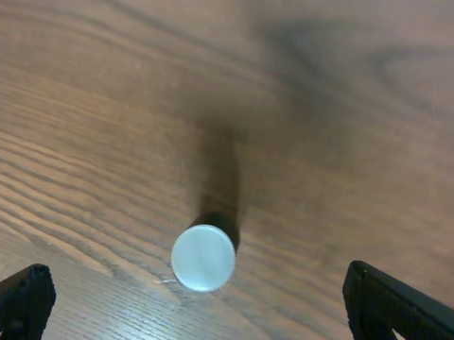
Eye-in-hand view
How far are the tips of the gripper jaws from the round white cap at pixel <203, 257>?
4.6 cm
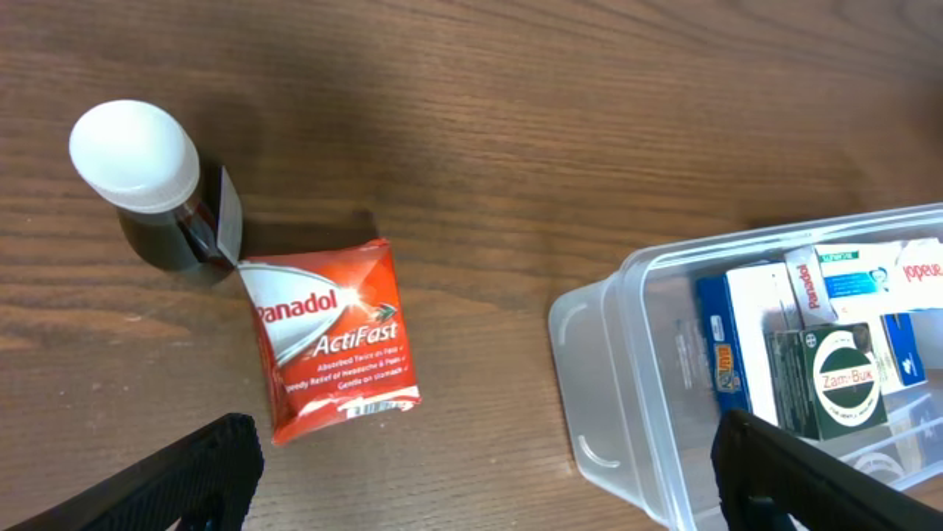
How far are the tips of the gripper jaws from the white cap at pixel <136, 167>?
12.2 cm
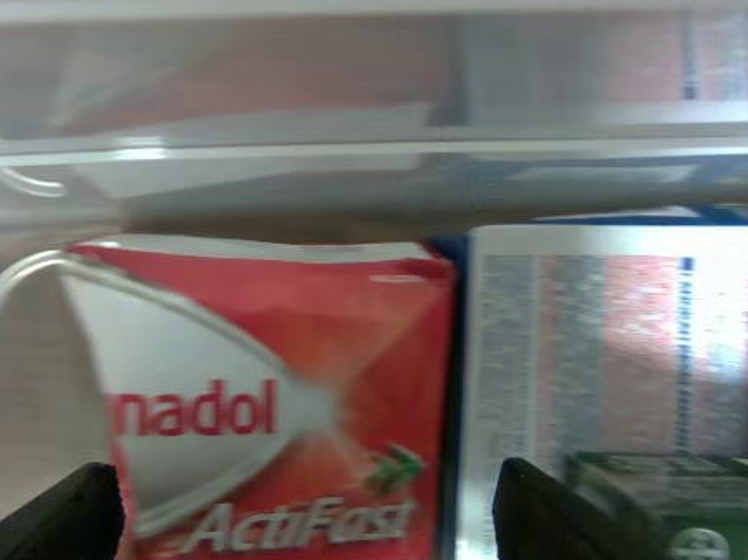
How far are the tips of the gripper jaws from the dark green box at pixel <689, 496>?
6.5 cm
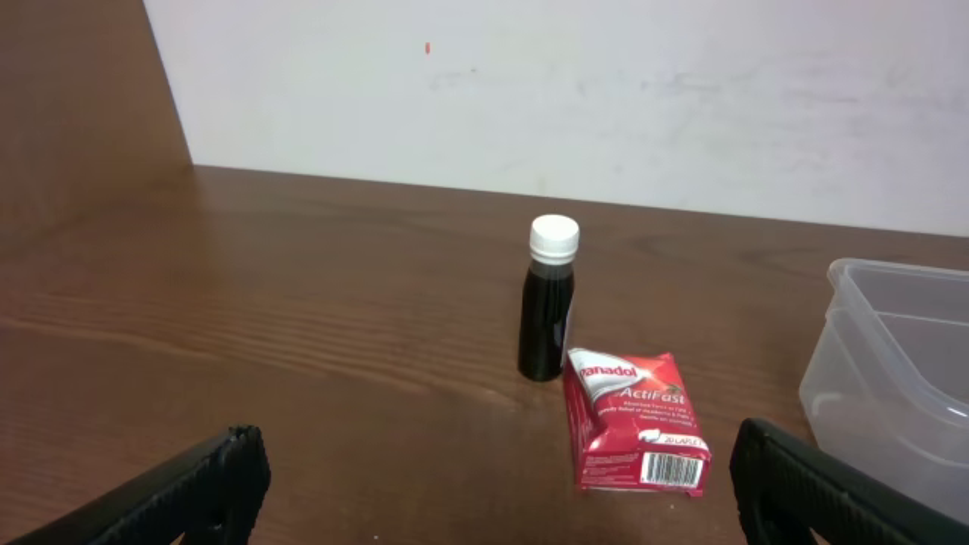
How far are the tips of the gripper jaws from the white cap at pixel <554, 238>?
21.3 cm
